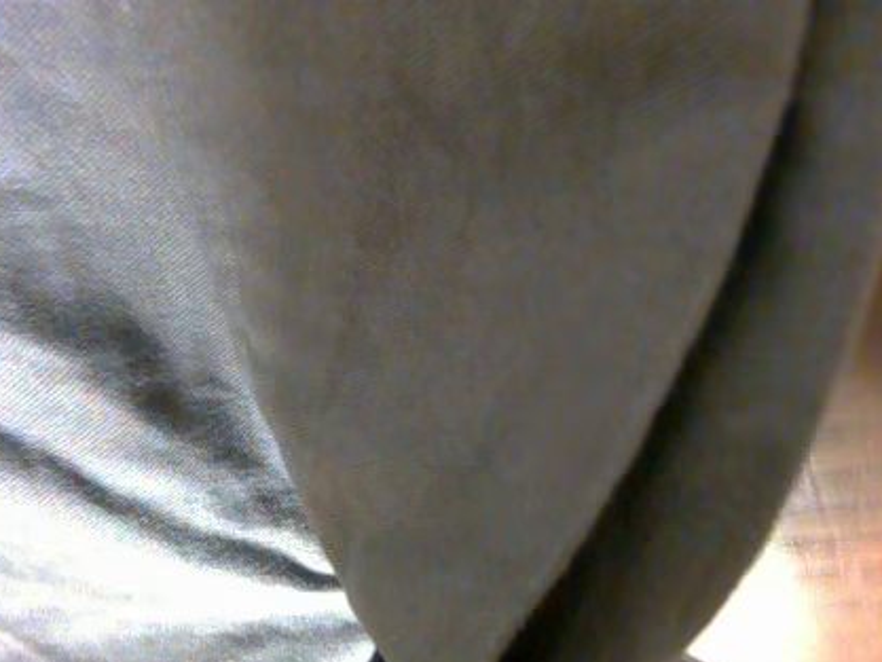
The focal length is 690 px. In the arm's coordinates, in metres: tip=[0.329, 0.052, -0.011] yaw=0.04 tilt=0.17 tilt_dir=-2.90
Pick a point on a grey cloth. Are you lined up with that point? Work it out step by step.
Grey cloth: pixel (489, 225)
Going straight down, the gripper lands at: (487, 556)
Error right in the picture ~ -0.001 m
Error up in the picture ~ 0.053 m
Picture right, in the arm's axes = (cos(yaw), sin(yaw)) = (cos(0.04), sin(0.04)) = (0.999, 0.040)
Picture up, in the arm's axes = (-sin(yaw), cos(yaw)) = (-0.040, 0.999)
Move = error right * picture right + error up * picture up = -0.001 * (0.999, 0.040) + 0.053 * (-0.040, 0.999) = (-0.003, 0.053) m
New position = tip + move = (0.329, 0.052) + (-0.003, 0.053) = (0.326, 0.105) m
Length of the move = sqrt((-0.003)**2 + 0.053**2) = 0.053 m
Lined up (within 0.02 m)? 0.053 >= 0.02, so no
